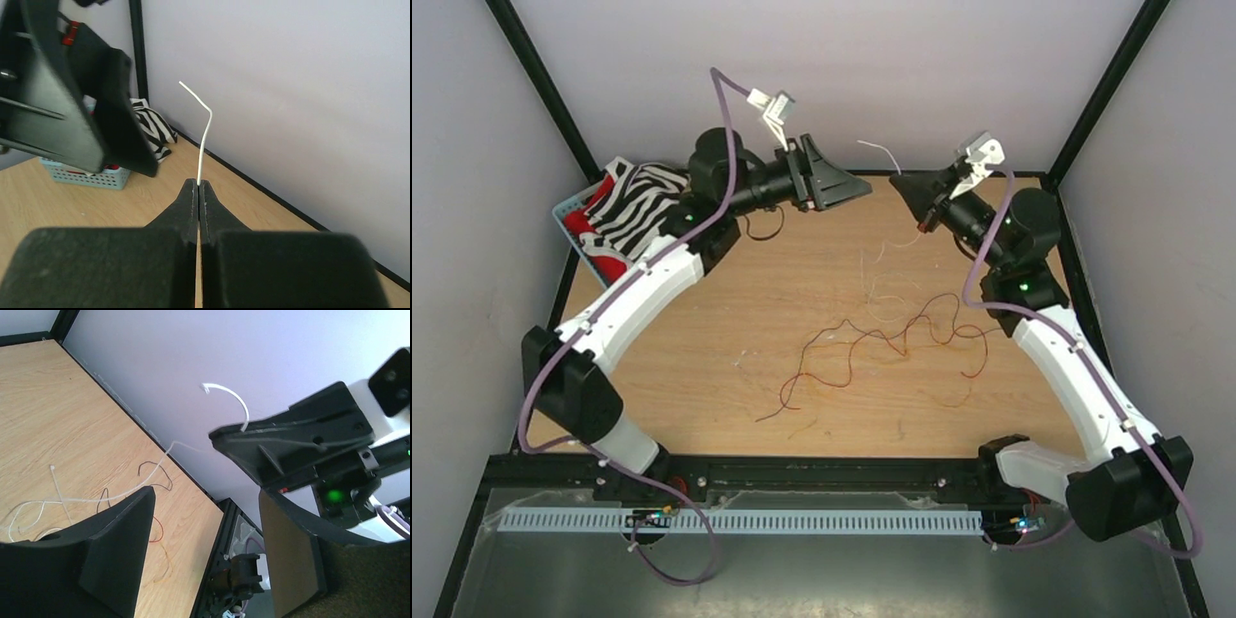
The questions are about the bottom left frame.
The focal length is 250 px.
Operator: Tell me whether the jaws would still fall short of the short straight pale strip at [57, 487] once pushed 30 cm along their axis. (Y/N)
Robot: N.
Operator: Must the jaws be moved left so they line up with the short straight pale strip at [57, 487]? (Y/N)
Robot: Y.
